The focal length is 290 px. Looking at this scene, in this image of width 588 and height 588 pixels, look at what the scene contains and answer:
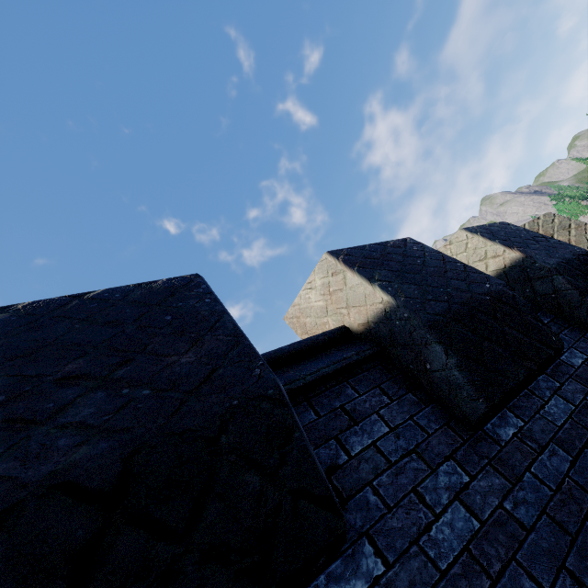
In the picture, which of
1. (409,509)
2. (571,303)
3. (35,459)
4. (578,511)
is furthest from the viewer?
(571,303)

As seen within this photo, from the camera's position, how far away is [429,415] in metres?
2.04

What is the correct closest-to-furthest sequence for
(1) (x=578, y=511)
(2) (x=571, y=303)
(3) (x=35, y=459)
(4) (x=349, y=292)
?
(3) (x=35, y=459)
(1) (x=578, y=511)
(4) (x=349, y=292)
(2) (x=571, y=303)

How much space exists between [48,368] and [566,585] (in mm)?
2578

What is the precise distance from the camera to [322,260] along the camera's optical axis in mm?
2906

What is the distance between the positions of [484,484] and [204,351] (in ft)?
5.80

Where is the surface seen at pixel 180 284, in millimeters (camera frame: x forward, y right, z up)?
(2049, -791, 67)

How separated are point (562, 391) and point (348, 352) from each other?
1801mm

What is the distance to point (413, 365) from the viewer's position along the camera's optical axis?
224cm

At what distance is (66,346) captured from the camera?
1.46 m

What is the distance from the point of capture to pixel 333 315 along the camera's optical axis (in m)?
2.93

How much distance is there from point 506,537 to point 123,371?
6.78ft

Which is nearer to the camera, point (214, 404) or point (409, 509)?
point (214, 404)

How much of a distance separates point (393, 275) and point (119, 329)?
2129 mm

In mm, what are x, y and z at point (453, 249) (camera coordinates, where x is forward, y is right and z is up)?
(4309, 2336, 653)

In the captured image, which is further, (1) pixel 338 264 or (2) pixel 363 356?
(1) pixel 338 264

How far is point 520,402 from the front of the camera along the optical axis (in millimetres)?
2256

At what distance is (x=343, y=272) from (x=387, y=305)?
21.3 inches

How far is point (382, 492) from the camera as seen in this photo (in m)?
1.58

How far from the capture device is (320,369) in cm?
214

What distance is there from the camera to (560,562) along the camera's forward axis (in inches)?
56.2

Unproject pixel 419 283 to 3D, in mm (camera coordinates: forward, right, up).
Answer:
(2549, 1087, 92)

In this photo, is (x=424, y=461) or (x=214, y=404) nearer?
(x=214, y=404)
